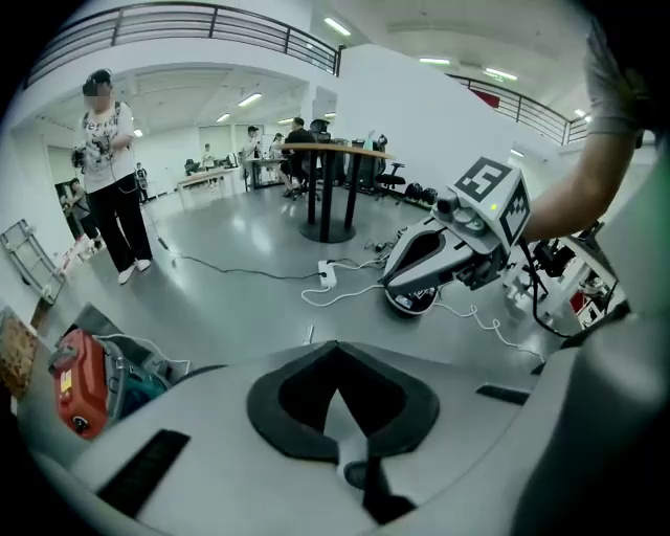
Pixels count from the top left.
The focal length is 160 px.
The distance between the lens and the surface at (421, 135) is 2.4 meters.
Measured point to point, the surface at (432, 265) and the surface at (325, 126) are 2.5 meters apart.
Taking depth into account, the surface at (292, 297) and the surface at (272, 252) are 0.5 meters apart.
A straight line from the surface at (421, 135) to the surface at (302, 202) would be 2.8 meters long.
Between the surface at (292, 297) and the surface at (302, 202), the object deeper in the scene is the surface at (302, 202).
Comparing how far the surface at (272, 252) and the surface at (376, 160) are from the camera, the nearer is the surface at (272, 252).
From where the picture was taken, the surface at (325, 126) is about 1.8 meters away.
